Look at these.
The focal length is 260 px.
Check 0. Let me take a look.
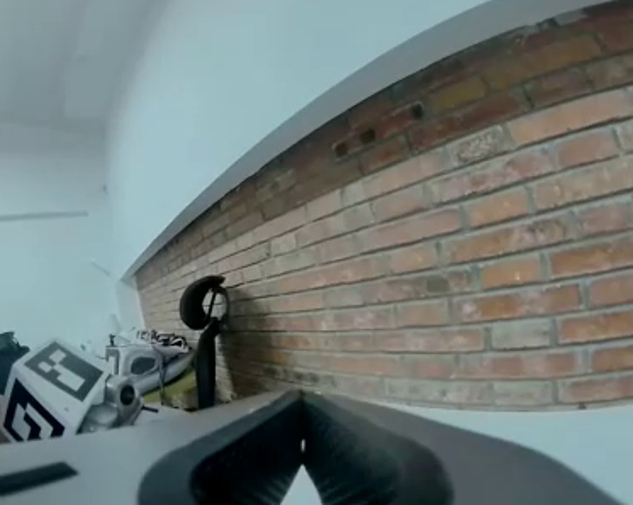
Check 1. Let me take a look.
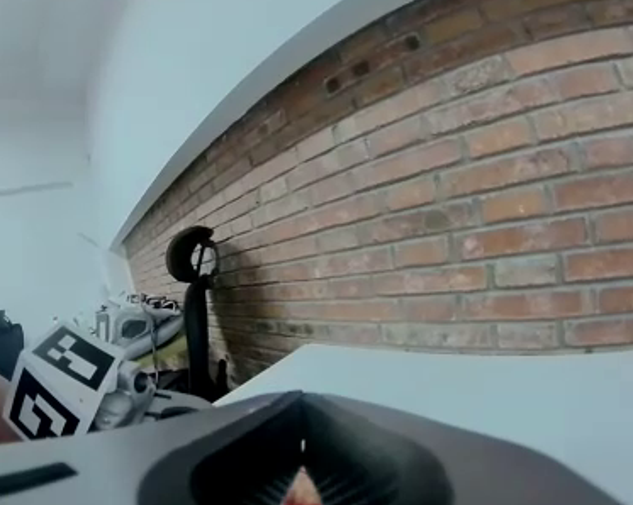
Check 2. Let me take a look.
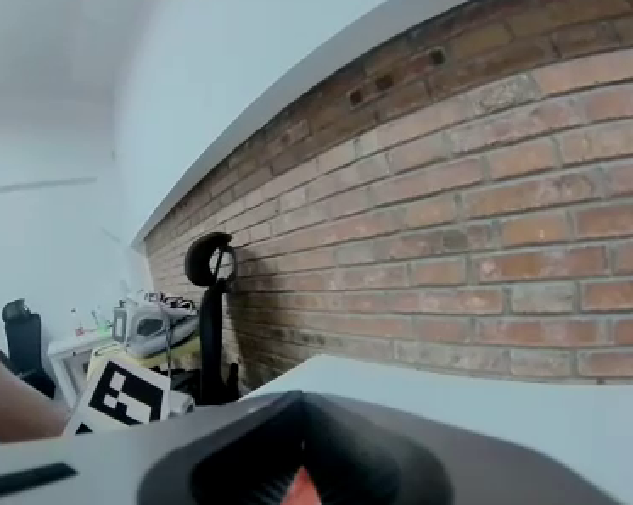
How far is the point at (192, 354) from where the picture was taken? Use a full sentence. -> The point at (192, 354) lies at roughly 104.0 centimeters from the camera.
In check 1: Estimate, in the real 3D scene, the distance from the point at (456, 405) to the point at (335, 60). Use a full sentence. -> The distance from the point at (456, 405) to the point at (335, 60) is 68.9 centimeters.
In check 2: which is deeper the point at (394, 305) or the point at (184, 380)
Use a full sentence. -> Between the point at (394, 305) and the point at (184, 380), the more distant from the lens is the point at (184, 380).
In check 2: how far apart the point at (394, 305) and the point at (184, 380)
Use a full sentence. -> Going straight from the point at (394, 305) to the point at (184, 380) covers 70.4 centimeters.
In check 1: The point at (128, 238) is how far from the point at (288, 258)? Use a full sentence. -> Between the point at (288, 258) and the point at (128, 238), the distance is 173.7 centimeters.
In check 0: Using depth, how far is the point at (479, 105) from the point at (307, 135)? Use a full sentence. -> The point at (479, 105) and the point at (307, 135) are 39.5 centimeters apart.
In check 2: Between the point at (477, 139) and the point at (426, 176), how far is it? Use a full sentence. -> Going straight from the point at (426, 176) to the point at (477, 139) covers 10.9 centimeters.
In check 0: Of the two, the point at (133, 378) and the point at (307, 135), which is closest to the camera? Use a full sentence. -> Looking at the point at (133, 378) and the point at (307, 135), the camera sits closer to the point at (307, 135).
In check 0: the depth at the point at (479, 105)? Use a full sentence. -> Along the camera's viewing axis, the point at (479, 105) is 38.2 centimeters out.
